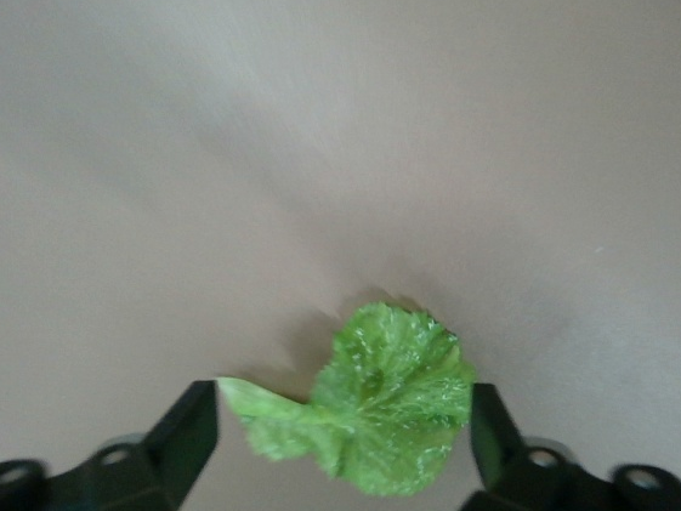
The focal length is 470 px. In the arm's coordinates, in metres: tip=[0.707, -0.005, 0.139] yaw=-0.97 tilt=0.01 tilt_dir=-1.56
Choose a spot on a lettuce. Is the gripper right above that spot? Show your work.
Lettuce: pixel (370, 406)
Spot straight below the gripper: (354, 311)
Error right in the image ≈ 0.009 m
Error up in the image ≈ -0.061 m
Image right, in the arm's axes = (cos(yaw), sin(yaw)) = (cos(-0.97), sin(-0.97)) = (0.565, -0.825)
Image up, in the arm's axes = (-sin(yaw), cos(yaw)) = (0.825, 0.565)
Move = error right × image right + error up × image up = 0.009 × (0.565, -0.825) + (-0.061) × (0.825, 0.565) = (-0.045, -0.042) m
Goal = tip + move = (0.707, -0.005) + (-0.045, -0.042) = (0.662, -0.047) m
Length of the move = √((-0.045)² + (-0.042)²) = 0.062 m
Lined up (within 0.02 m)? 0.062 ≥ 0.02, so no
